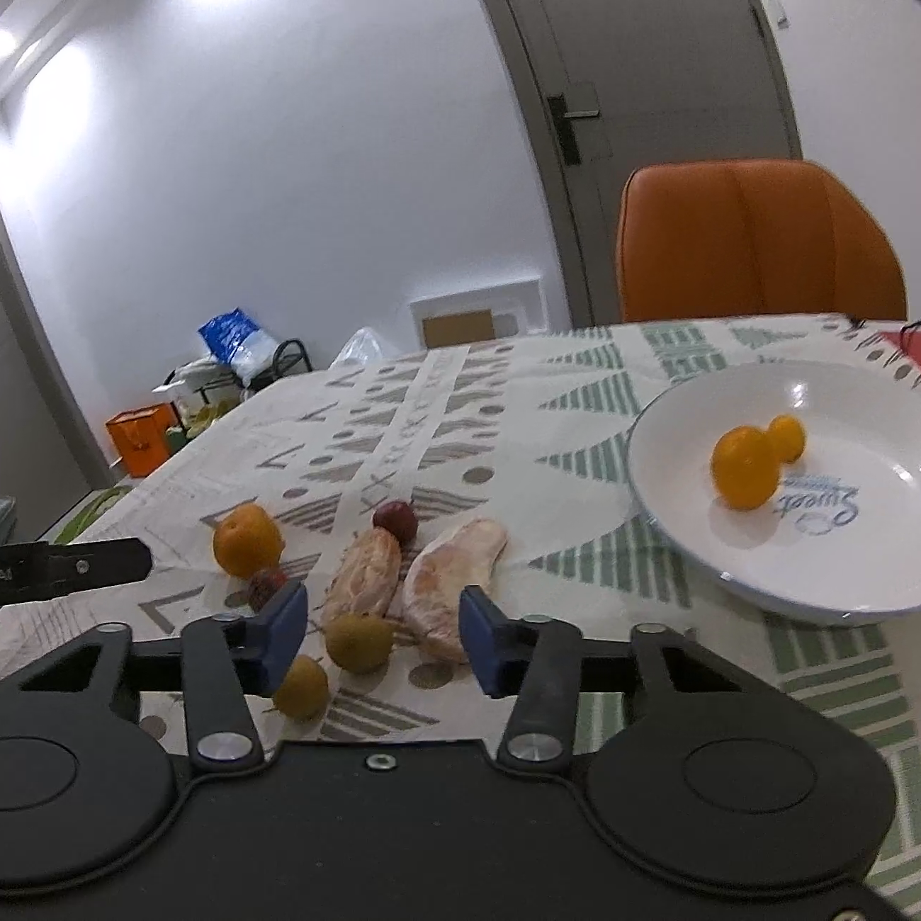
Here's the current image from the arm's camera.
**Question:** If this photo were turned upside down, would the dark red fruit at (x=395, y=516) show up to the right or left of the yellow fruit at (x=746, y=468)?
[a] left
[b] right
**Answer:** b

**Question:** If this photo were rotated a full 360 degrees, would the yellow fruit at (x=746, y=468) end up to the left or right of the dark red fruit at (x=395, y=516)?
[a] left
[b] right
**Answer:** b

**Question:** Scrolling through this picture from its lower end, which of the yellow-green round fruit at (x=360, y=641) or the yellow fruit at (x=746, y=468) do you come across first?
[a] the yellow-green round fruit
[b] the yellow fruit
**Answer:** a

